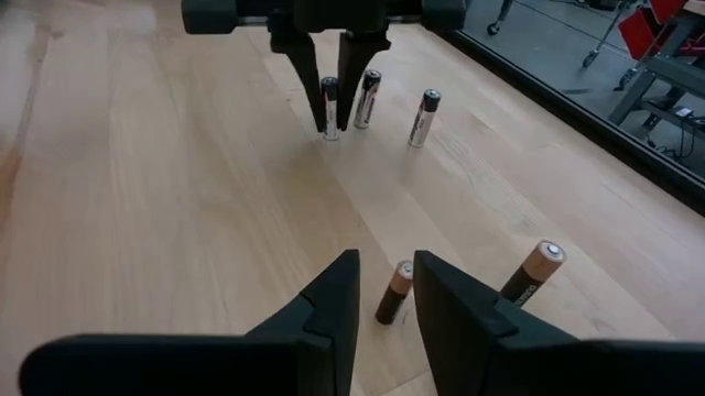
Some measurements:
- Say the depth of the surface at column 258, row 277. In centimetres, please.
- 18.5cm
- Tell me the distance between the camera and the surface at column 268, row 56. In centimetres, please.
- 37.5cm
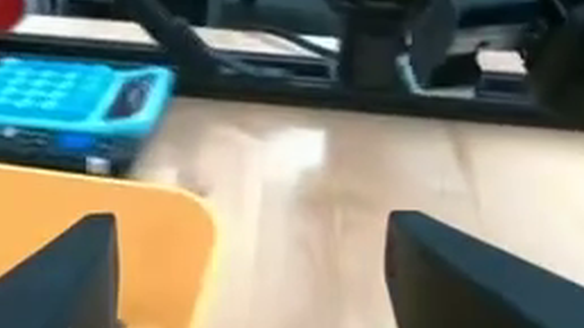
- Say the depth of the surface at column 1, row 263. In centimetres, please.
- 33.8cm
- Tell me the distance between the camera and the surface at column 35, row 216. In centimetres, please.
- 32.6cm
